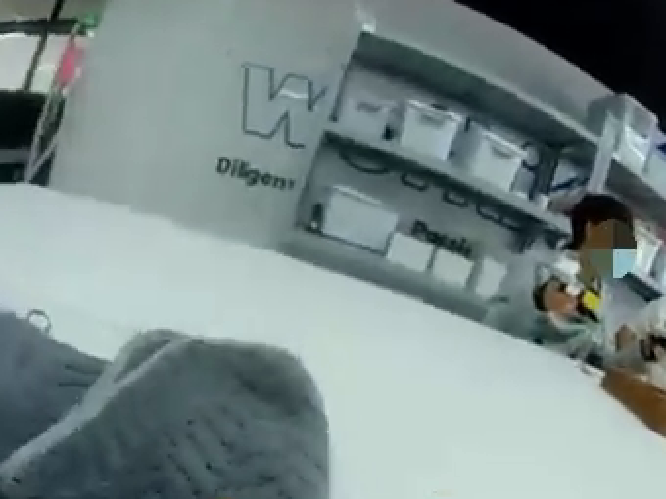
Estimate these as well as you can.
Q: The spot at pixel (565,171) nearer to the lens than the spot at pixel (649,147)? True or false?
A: False
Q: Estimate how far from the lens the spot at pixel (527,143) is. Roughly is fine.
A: 260cm
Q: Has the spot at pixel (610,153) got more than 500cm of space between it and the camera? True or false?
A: False
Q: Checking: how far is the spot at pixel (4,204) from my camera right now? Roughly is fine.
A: 60cm
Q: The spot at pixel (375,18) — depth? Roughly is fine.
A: 247cm
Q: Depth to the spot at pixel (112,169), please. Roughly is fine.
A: 240cm
